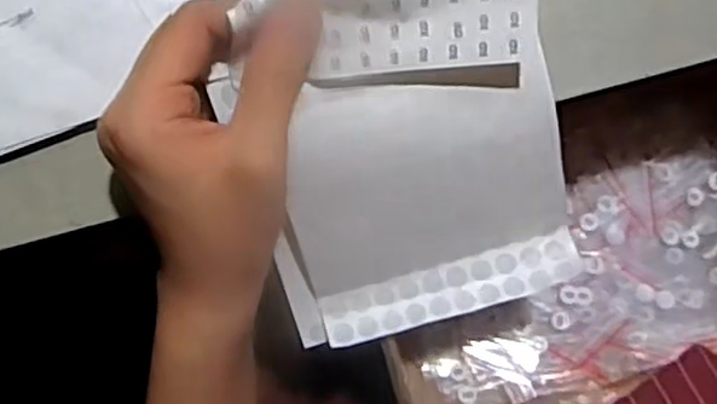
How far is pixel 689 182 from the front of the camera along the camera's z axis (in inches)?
18.39

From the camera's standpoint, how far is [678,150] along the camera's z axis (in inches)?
18.54

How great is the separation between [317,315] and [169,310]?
85 mm

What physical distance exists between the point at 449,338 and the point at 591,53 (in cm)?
18.9

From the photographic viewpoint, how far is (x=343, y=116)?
330 millimetres

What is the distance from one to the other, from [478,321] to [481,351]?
0.017 metres

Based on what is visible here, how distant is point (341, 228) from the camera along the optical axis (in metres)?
0.360

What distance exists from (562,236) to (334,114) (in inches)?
5.46

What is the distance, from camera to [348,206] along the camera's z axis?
13.90 inches

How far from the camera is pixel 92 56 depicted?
34.4 cm

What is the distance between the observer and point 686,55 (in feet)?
1.162

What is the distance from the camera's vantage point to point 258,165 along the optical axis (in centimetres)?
28.9

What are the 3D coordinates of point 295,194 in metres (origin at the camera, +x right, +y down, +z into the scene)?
(-0.029, -0.004, 0.343)

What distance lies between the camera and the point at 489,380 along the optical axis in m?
0.467

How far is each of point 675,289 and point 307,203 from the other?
0.234m

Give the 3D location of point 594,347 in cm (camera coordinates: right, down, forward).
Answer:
(12.8, 8.1, 46.2)

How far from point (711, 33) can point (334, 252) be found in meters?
0.188

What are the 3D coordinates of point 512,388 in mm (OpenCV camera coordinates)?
(83, 104, 459)
